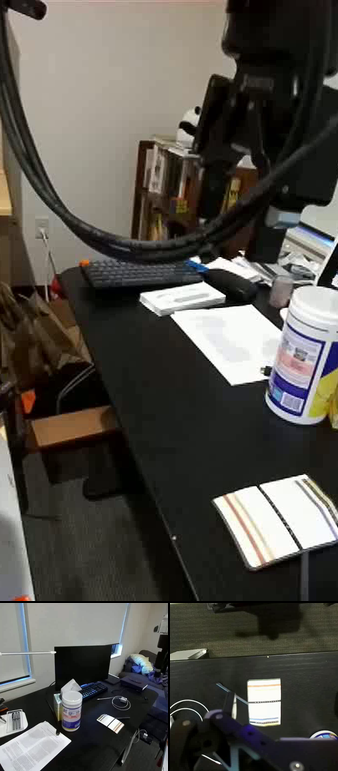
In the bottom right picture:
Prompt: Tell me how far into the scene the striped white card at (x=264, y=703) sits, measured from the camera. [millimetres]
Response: 569 millimetres

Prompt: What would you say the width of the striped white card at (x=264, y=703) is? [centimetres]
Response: 10.3 centimetres

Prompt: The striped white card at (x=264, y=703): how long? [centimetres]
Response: 15.5 centimetres

